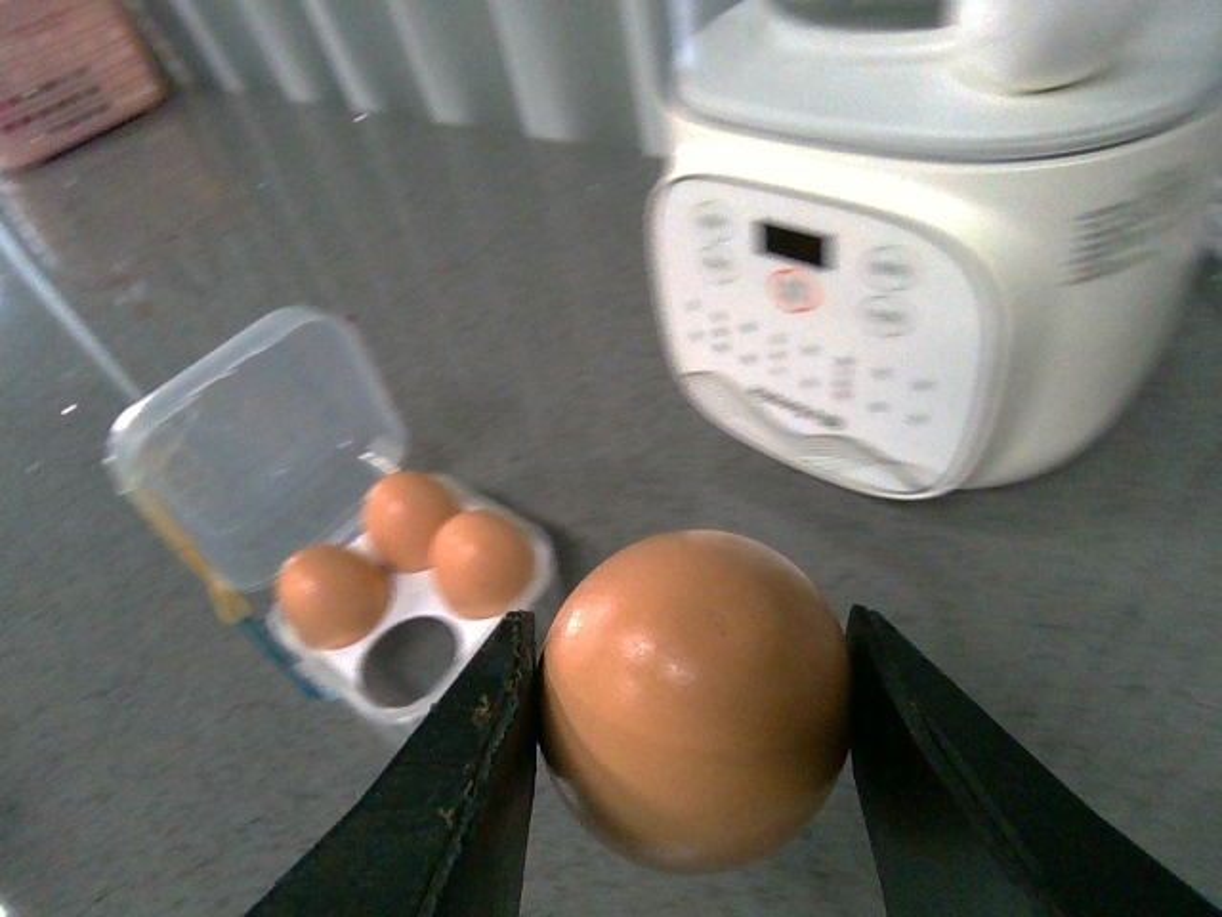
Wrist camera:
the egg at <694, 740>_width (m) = 0.04
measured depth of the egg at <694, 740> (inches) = 3
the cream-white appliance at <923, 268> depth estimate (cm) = 23
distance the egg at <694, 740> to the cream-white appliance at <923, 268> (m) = 0.20
